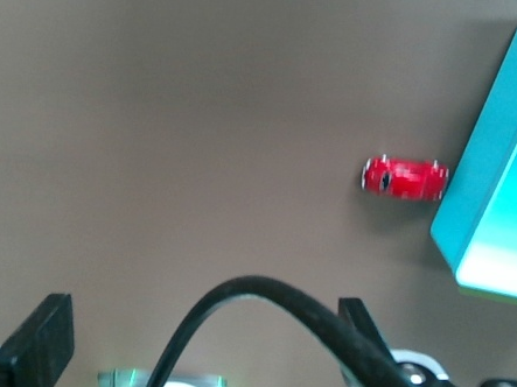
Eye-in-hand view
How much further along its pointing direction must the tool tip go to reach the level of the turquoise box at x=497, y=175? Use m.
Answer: 0.248 meters
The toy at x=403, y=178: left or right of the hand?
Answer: right
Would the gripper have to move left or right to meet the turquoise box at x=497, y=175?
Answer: right
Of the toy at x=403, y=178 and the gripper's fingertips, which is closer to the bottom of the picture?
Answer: the gripper's fingertips
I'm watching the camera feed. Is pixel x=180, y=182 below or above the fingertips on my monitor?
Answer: above
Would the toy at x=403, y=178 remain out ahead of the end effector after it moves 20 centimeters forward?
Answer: yes
